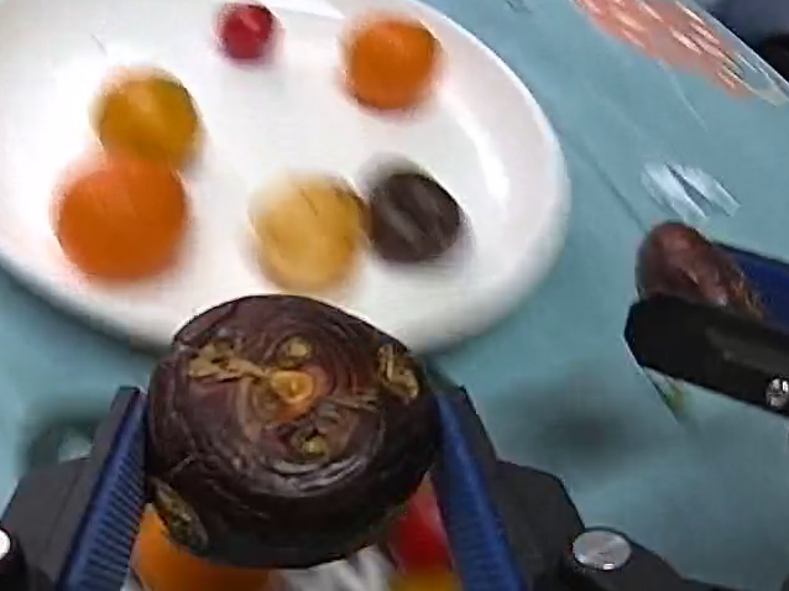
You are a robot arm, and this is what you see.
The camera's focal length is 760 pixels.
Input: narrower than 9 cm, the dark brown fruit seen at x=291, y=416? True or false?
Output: True
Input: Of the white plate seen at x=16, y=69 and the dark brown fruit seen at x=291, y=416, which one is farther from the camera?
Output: The white plate
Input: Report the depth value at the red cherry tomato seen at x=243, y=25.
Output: About 34.3 cm
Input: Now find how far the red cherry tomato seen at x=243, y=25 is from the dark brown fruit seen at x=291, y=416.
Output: About 26.6 cm
